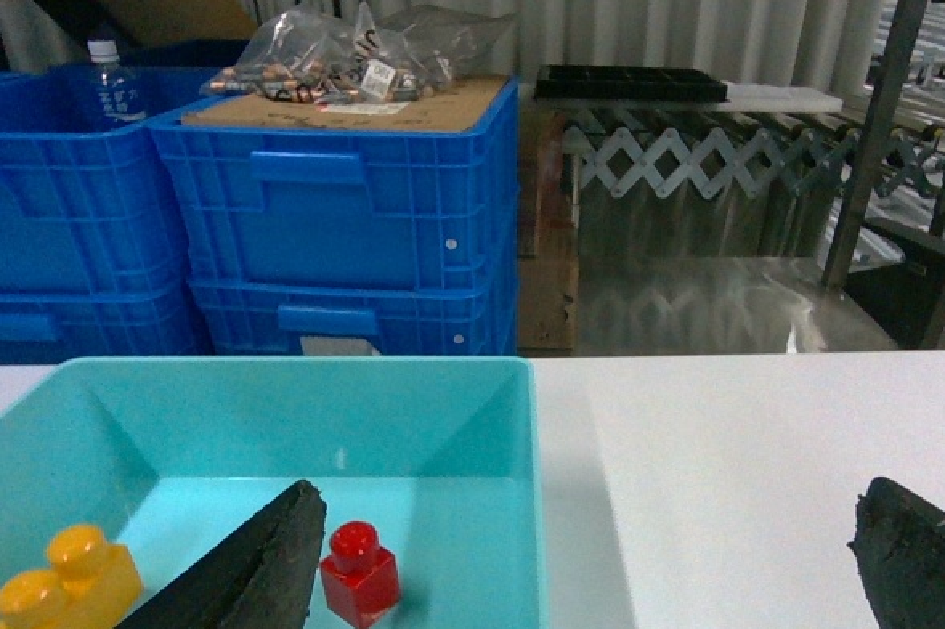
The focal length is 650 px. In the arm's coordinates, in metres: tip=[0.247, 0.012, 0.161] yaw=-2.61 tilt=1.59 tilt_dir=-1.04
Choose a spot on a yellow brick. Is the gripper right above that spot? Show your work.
Yellow brick: at (56, 596)
Where the gripper would land: below the picture
Gap right in the picture ≈ -0.241 m
Gap up in the picture ≈ 0.141 m
Picture right, in the arm's axes = (cos(yaw), sin(yaw)) = (cos(-2.61), sin(-2.61)) = (-0.862, -0.507)
Picture up, in the arm's axes = (-sin(yaw), cos(yaw)) = (0.507, -0.862)
Move = gap right × picture right + gap up × picture up = -0.241 × (-0.862, -0.507) + 0.141 × (0.507, -0.862) = (0.279, 0.001) m
Target = tip + move = (0.247, 0.012) + (0.279, 0.001) = (0.526, 0.013) m
Length of the move = √(0.279² + 0.001²) = 0.279 m
Lined up (within 0.02 m)? 0.279 ≥ 0.02, so no
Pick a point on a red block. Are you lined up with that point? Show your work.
Red block: at (358, 573)
Where the gripper would land: below the picture
Gap right in the picture ≈ -0.099 m
Gap up in the picture ≈ 0.169 m
Picture right, in the arm's axes = (cos(yaw), sin(yaw)) = (cos(-2.61), sin(-2.61)) = (-0.862, -0.507)
Picture up, in the arm's axes = (-sin(yaw), cos(yaw)) = (0.507, -0.862)
Move = gap right × picture right + gap up × picture up = -0.099 × (-0.862, -0.507) + 0.169 × (0.507, -0.862) = (0.171, -0.095) m
Target = tip + move = (0.247, 0.012) + (0.171, -0.095) = (0.418, -0.083) m
Length of the move = √(0.171² + (-0.095)²) = 0.196 m
Lined up (within 0.02 m)? 0.196 ≥ 0.02, so no
